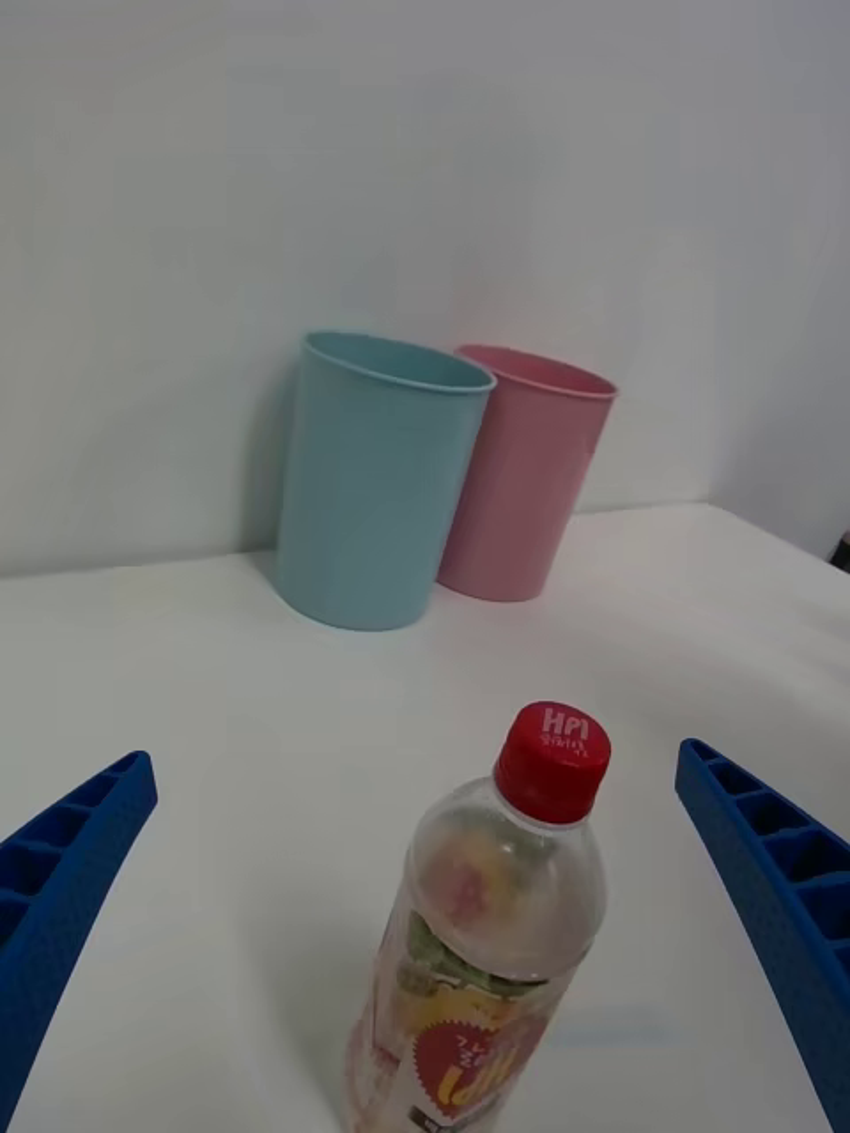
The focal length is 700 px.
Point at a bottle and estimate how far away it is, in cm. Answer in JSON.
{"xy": [482, 946], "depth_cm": 20.9}
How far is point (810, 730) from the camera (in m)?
0.622
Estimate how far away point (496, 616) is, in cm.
68.6
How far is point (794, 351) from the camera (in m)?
1.070
